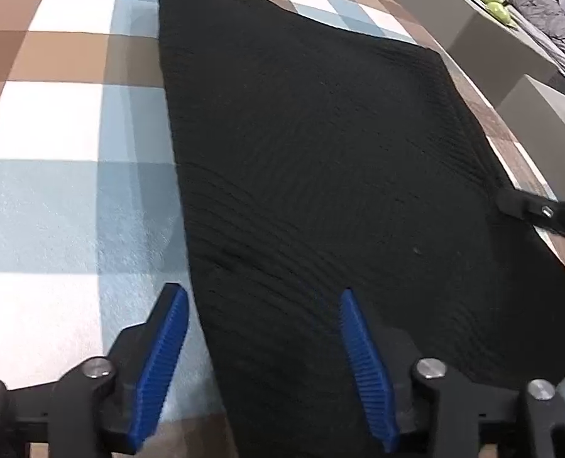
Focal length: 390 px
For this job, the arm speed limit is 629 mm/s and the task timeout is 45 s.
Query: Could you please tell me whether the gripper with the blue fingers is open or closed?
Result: It is open.
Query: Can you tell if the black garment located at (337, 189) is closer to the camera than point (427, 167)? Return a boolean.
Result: True
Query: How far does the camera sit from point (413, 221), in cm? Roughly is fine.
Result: 25 centimetres.
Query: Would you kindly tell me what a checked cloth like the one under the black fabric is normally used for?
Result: A cloth like this is normally used to cover and protect a surface such as a table.
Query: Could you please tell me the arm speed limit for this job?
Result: 629 mm/s
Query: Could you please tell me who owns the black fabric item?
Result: Sorry, the photo can't show that.
